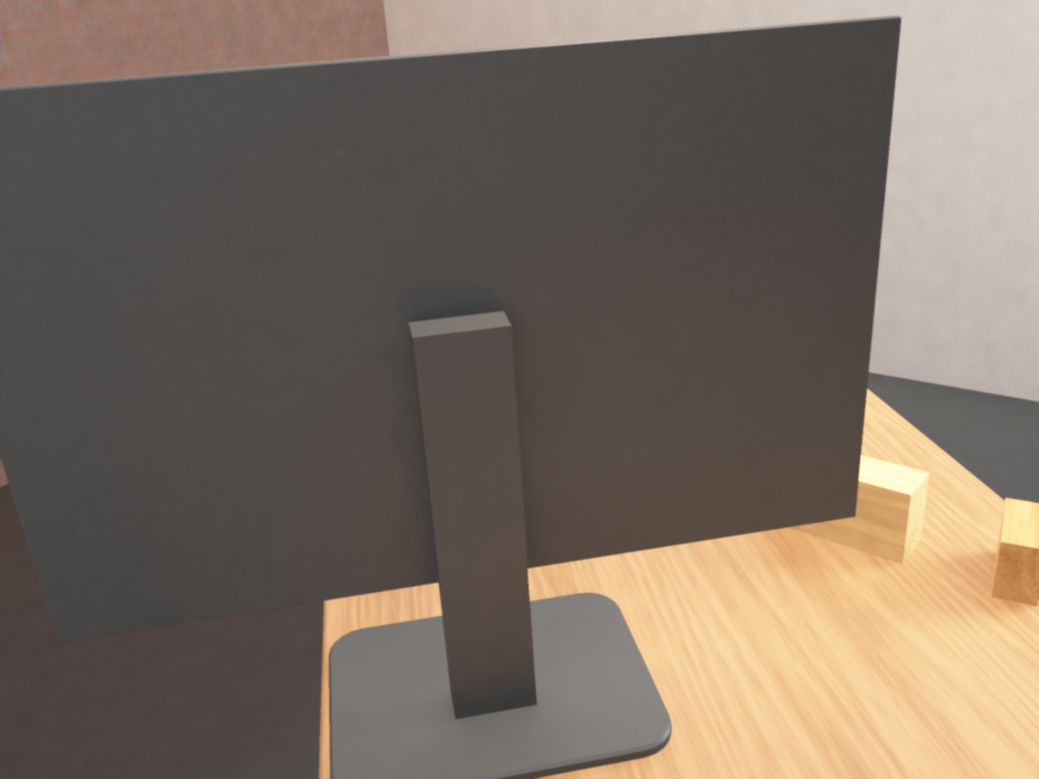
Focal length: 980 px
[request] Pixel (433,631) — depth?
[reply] Around 73.4 cm
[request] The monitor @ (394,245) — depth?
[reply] Around 54.3 cm
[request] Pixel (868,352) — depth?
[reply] Around 62.7 cm
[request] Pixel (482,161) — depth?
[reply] Around 53.4 cm
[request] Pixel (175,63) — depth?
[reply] Around 313.1 cm
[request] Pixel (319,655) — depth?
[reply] Around 211.6 cm
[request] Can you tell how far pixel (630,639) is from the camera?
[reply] Around 71.2 cm
